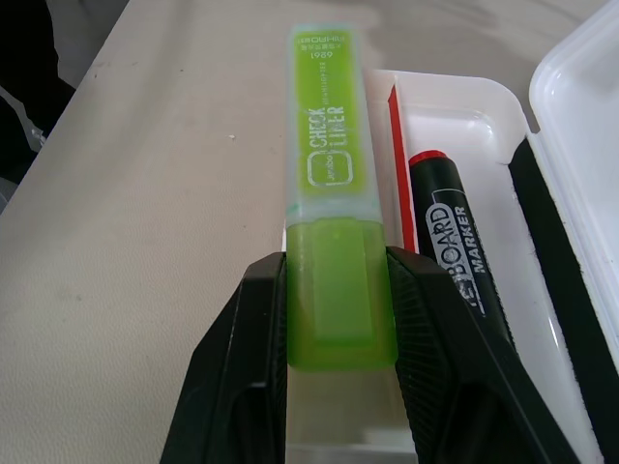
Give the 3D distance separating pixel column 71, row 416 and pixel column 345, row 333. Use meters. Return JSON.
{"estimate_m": 0.085}

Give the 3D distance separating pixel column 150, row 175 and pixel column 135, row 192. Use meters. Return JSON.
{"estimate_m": 0.010}

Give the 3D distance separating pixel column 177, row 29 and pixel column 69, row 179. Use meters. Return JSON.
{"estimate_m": 0.114}

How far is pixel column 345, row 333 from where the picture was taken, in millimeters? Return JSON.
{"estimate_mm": 83}

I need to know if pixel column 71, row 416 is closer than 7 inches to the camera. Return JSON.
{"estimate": true}

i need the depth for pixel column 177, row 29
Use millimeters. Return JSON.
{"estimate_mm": 214}

